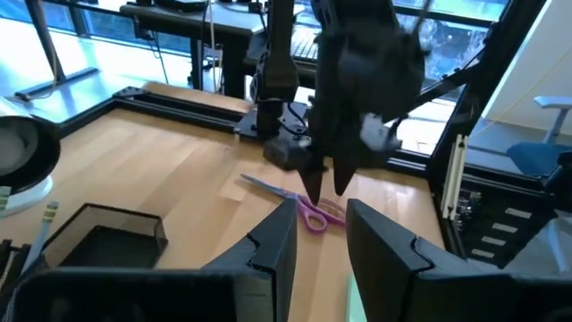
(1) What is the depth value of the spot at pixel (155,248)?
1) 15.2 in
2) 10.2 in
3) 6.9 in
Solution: 1
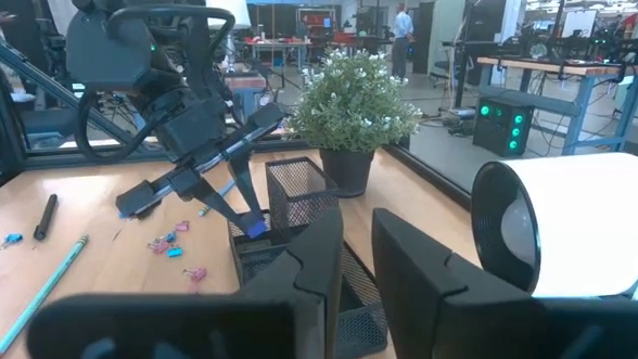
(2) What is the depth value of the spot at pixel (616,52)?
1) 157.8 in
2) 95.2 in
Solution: 2
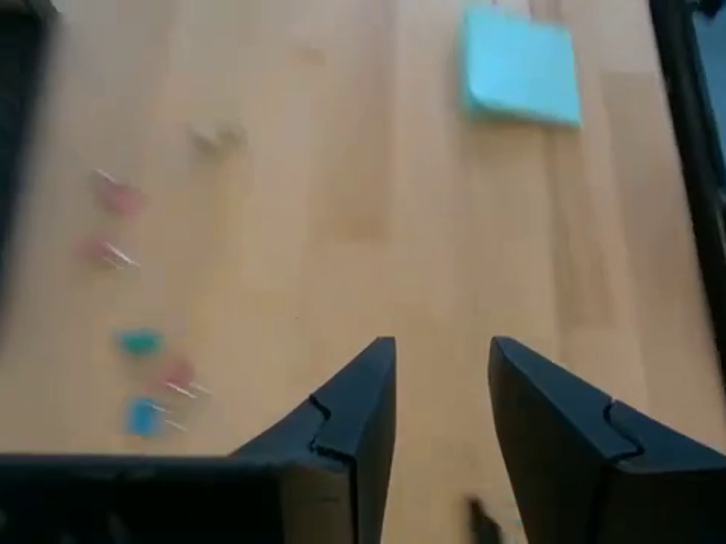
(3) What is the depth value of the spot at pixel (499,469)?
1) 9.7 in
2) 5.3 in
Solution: 1
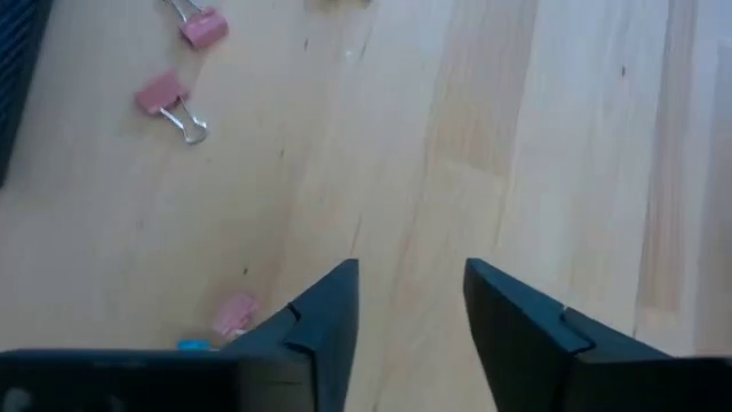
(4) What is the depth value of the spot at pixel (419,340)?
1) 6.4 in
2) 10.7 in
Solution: 1
